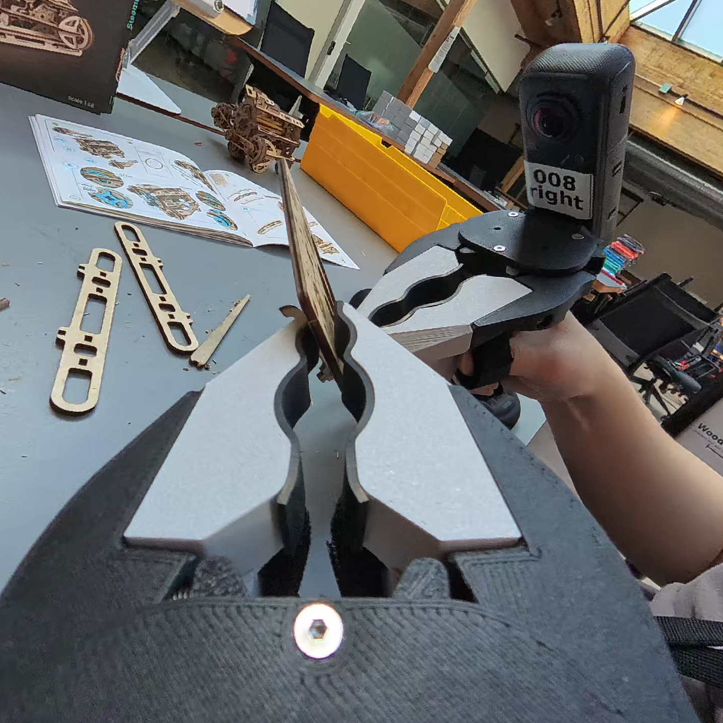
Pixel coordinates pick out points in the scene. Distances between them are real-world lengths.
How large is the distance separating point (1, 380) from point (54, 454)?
1.56 inches

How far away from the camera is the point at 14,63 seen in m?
0.32

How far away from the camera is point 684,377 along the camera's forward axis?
410.4cm

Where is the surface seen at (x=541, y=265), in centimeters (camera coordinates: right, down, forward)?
(8.9, -4.9, 20.9)

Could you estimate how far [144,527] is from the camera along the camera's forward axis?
0.07 metres

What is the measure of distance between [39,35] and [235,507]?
1.530 ft

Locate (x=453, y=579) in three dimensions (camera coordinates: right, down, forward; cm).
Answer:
(1.3, 3.2, 6.3)

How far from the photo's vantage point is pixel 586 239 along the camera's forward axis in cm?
22.3

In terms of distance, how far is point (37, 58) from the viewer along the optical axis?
0.33m

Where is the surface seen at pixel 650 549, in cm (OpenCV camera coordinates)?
(20.7, 13.5, 31.9)

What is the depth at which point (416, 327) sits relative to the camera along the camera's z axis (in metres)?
0.19

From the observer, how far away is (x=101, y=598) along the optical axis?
56 millimetres

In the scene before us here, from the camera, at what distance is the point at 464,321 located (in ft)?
0.62

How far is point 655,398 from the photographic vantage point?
459.5 cm

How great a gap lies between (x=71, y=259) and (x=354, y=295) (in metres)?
0.24

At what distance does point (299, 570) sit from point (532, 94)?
0.24 m

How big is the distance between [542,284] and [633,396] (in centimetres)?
16.0

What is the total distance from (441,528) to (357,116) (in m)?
3.20
